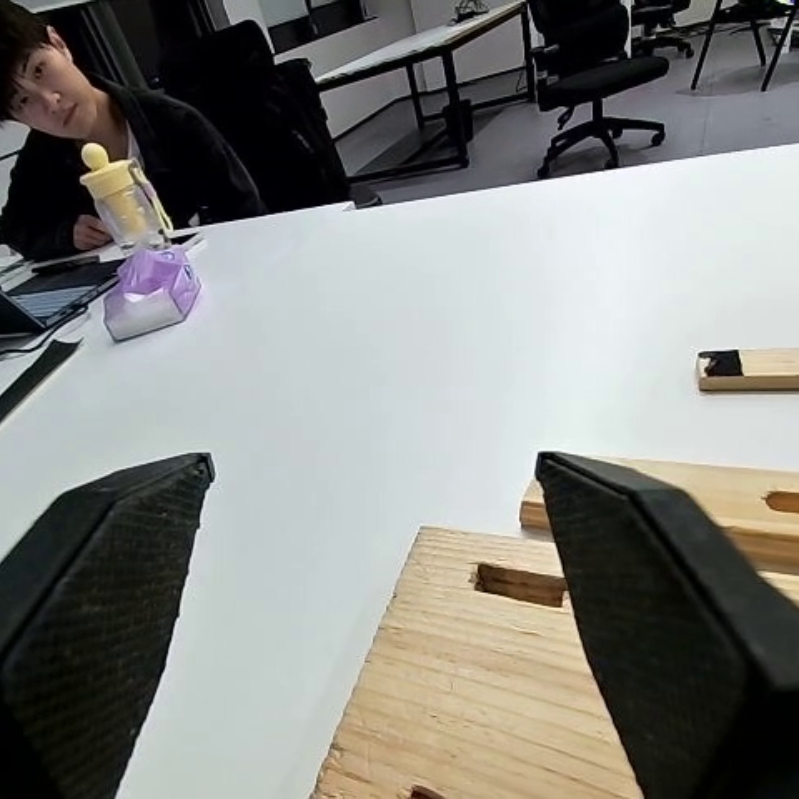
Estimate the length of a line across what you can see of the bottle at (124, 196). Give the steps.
Physical size ≈ 8.7 cm
Edge pixels: (96, 211), (149, 183)
Size in the image = √((149 - 96)² + (211 - 183)²) = 60 px
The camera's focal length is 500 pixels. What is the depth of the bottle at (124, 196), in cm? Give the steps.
Depth = focal length × physical size / size in the image = 500 × 8.7 / 60 = 72.5 cm
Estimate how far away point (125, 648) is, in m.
0.067
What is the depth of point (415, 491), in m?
0.292
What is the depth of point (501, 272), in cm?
46.5
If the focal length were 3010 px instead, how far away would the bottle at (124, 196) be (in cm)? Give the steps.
Depth = focal length × physical size / size in the image = 3010 × 8.7 / 60 = 436.4 cm
